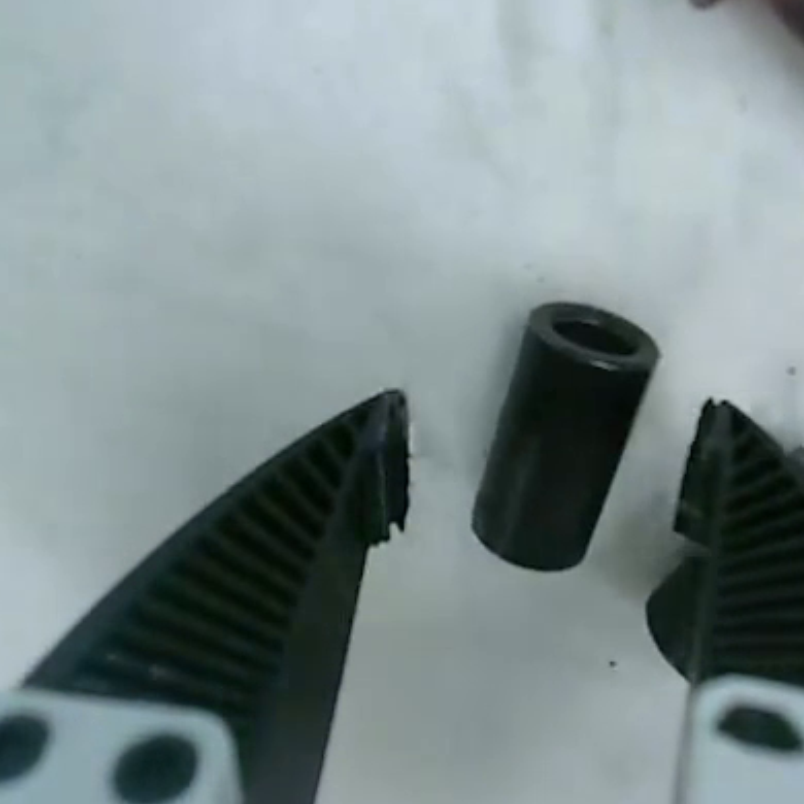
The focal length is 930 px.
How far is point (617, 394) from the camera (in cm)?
13.6
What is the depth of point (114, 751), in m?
0.072
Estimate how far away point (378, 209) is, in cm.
15.2
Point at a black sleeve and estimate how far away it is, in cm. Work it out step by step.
Location: (561, 433)
Edge pixels: (511, 561), (602, 310)
Size in pixels = √((602 - 511)² + (561 - 310)²) = 267 px
Actual size ≈ 4.3 cm
Distance = focal length × actual size / size in pixels = 930 × 4.3 / 267 = 15.0 cm
